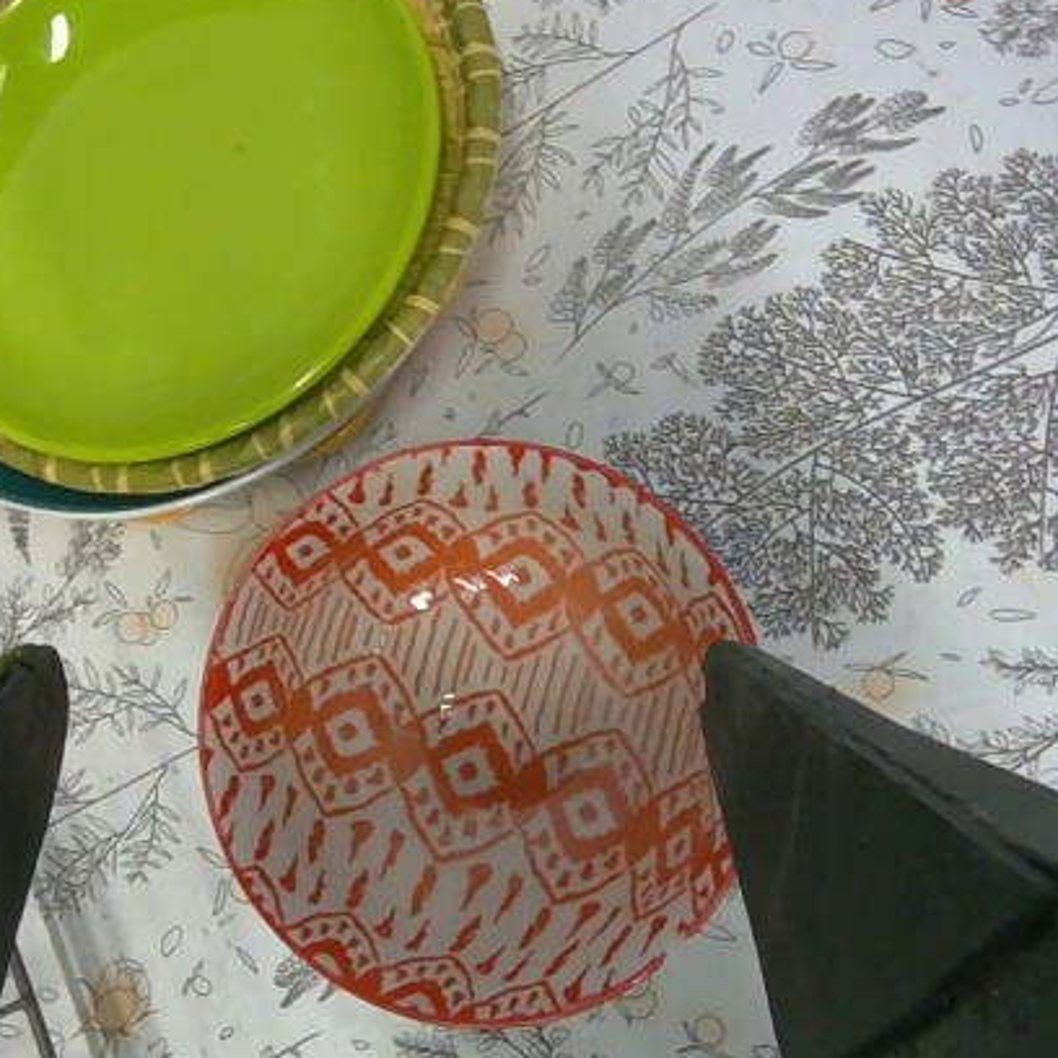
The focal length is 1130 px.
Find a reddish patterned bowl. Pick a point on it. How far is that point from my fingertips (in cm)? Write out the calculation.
Where the fingertips would meet: at (380, 672), depth ≈ 14.9 cm
Reddish patterned bowl: at (462, 807), depth ≈ 26.9 cm
Forward = object depth - fingertip depth = 26.9 - 14.9 = 12.0 cm
Right of the fingertips ≈ 1.9 cm
Down from the fingertips ≈ 4.7 cm
Distance = √(forward² + right² + down²) = √(12.0² + 1.9² + 4.7²) = 13.0 cm
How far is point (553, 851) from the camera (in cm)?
25.8
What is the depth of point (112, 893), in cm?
30.1
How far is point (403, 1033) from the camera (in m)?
0.27
